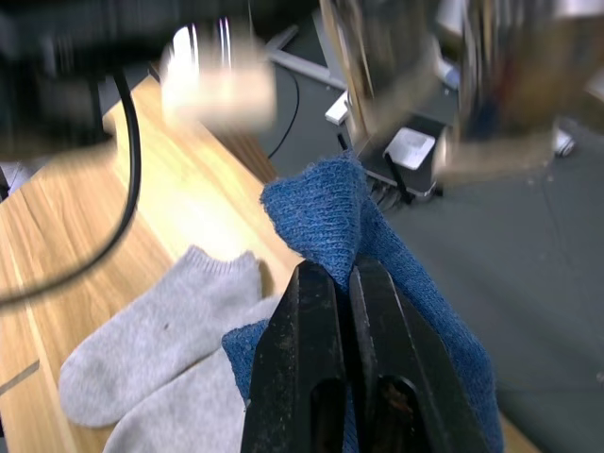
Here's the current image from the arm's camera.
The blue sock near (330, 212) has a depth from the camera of 8.9 cm.
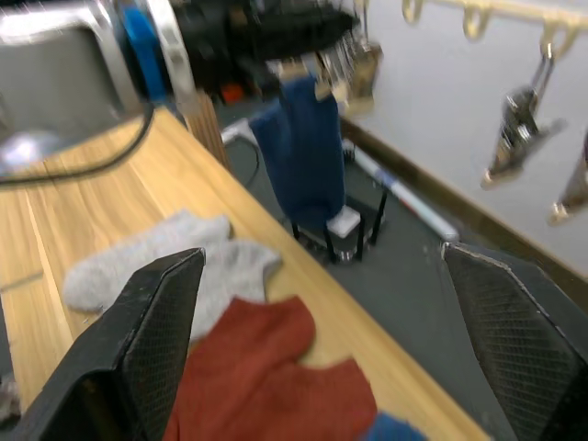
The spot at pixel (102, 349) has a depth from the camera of 6.0 cm.
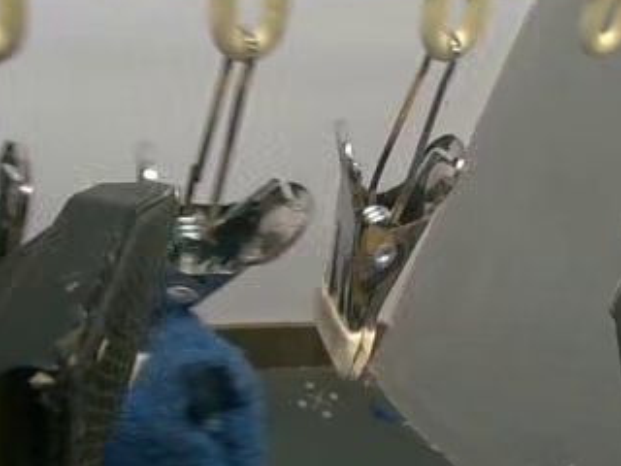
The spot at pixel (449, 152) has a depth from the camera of 17.4 cm.
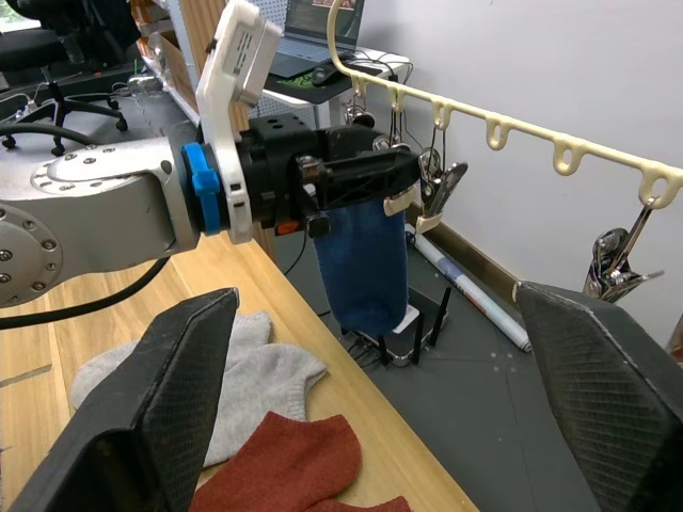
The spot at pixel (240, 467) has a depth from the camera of 31.2 cm.
